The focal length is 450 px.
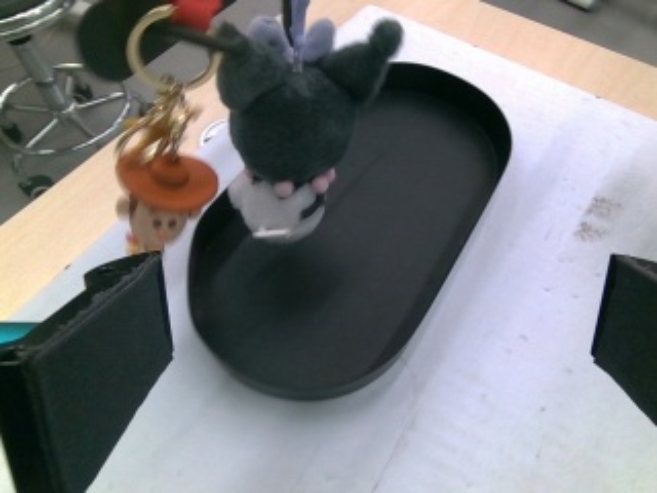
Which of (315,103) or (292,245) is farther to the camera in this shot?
(292,245)

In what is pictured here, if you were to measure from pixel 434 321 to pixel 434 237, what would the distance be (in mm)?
66

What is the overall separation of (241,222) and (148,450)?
153 mm

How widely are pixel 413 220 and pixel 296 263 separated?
93 mm

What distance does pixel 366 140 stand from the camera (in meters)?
0.37

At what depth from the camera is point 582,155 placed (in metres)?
0.37

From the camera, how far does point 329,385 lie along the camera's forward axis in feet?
0.87

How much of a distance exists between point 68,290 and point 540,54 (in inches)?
19.85

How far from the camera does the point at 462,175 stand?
0.36 metres

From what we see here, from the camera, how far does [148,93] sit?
1.34 m

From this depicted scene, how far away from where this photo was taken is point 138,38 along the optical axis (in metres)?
0.14

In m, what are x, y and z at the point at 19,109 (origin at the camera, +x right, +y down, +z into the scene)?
(-0.771, -0.341, 1.118)

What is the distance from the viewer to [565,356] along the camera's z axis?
280 millimetres

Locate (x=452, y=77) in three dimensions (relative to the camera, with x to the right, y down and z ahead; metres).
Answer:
(0.106, -0.144, 0.376)

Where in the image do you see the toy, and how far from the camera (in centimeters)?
(292, 103), 21.3 centimeters

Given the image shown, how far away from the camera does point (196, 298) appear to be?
27.7 cm

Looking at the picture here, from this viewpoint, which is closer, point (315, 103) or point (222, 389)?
point (315, 103)

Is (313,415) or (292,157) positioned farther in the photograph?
(313,415)
